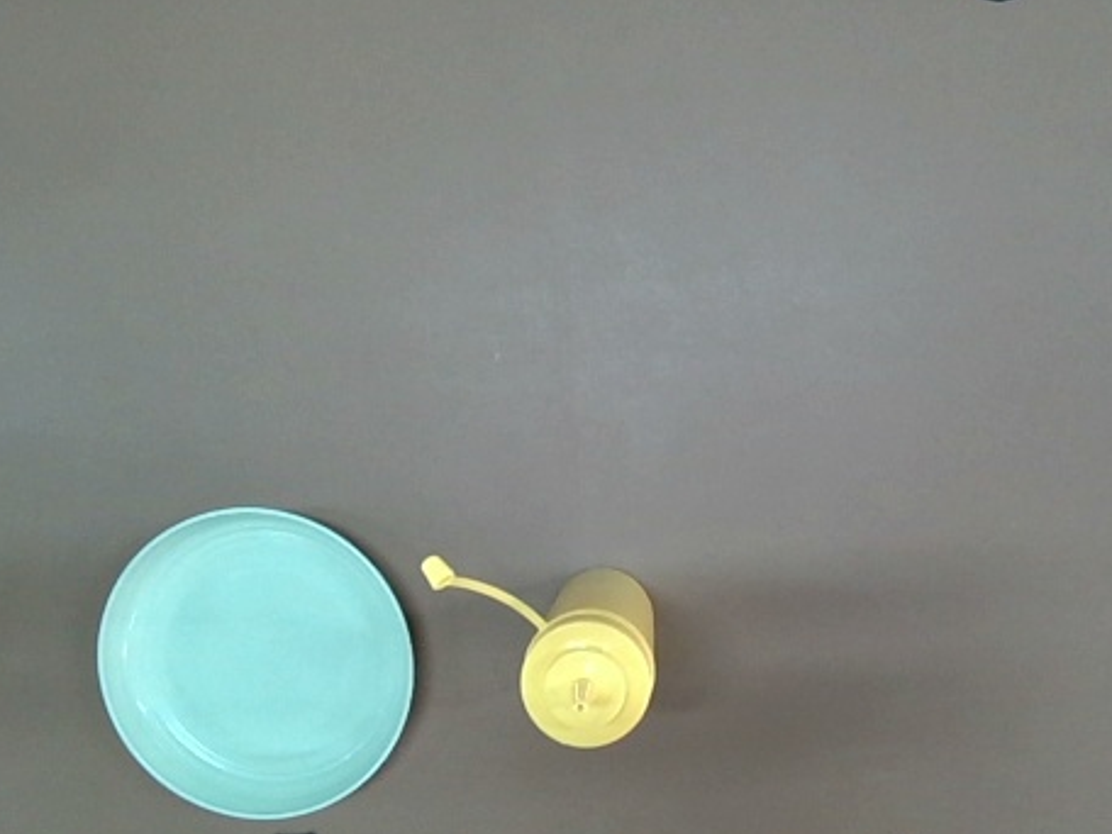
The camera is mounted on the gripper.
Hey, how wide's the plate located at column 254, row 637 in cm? 20.0 centimeters
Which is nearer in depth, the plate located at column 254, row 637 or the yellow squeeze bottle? the yellow squeeze bottle
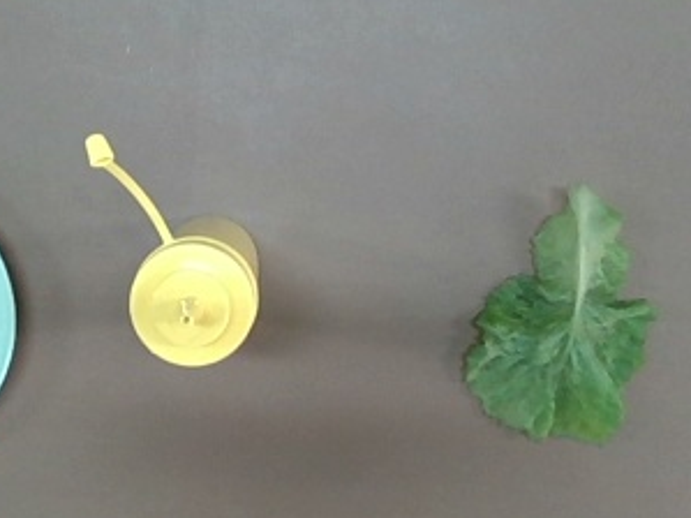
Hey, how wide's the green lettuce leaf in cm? 10.4 centimeters
